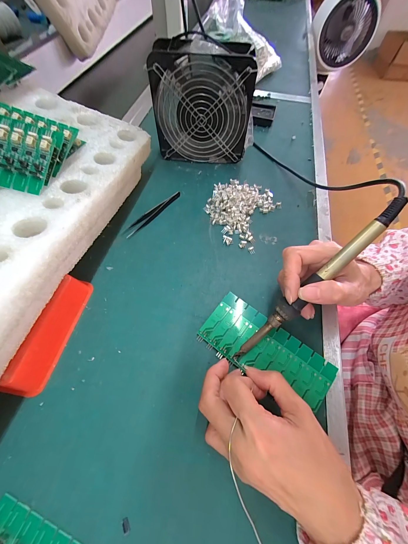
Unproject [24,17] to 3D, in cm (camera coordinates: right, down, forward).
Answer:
(-61.3, -87.2, 73.9)

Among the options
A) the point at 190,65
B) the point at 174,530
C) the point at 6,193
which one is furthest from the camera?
the point at 190,65

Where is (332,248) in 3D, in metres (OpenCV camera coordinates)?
(0.122, -0.022, 0.204)

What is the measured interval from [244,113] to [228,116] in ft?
0.081

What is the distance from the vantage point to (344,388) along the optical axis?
0.318 meters

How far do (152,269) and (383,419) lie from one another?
35.1 centimetres

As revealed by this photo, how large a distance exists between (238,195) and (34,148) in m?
0.262

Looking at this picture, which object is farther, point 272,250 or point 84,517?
point 272,250

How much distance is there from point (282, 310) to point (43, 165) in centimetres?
28.4

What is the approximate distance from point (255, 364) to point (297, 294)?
0.300ft

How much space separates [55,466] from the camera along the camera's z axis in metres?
0.193

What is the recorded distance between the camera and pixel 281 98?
536mm

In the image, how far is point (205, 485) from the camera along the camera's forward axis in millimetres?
187

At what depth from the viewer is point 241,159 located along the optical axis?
0.398 metres

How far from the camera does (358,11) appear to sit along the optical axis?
95.0 cm

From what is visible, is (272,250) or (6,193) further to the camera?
(272,250)

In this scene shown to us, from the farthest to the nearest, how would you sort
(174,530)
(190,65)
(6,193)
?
(190,65) → (6,193) → (174,530)

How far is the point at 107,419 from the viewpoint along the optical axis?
211 mm

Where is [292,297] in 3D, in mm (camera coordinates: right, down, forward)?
(82, 23, 199)

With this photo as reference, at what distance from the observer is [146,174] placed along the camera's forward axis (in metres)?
0.385

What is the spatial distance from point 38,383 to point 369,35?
1644 mm

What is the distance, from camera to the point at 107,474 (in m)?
0.191
